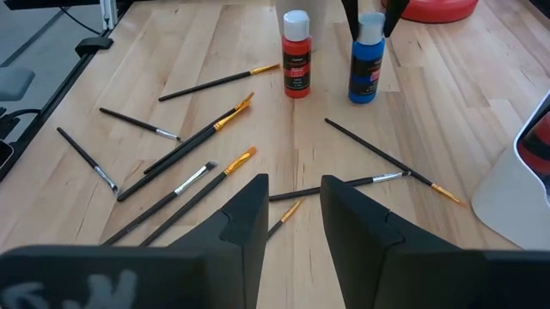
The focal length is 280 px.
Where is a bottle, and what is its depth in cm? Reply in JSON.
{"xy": [296, 39], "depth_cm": 29.7}
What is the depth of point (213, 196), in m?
0.28
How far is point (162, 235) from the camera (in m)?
0.26
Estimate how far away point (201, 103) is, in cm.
36.7
